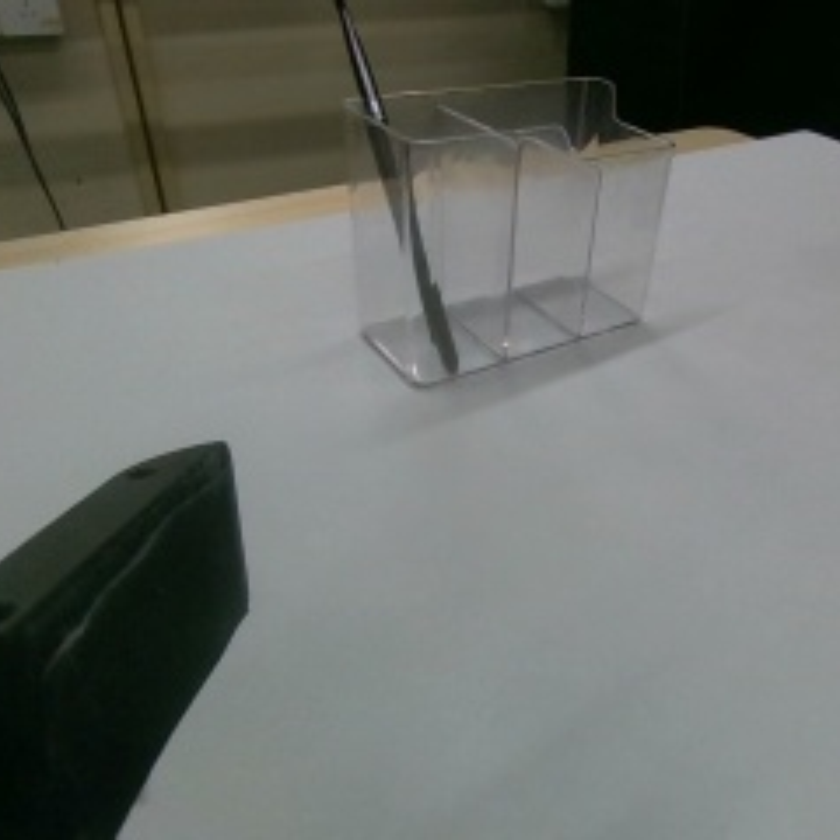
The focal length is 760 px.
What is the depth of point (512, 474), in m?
0.273
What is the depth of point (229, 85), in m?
1.400
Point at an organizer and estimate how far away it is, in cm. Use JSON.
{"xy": [509, 183], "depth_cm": 28.1}
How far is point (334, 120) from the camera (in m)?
1.563
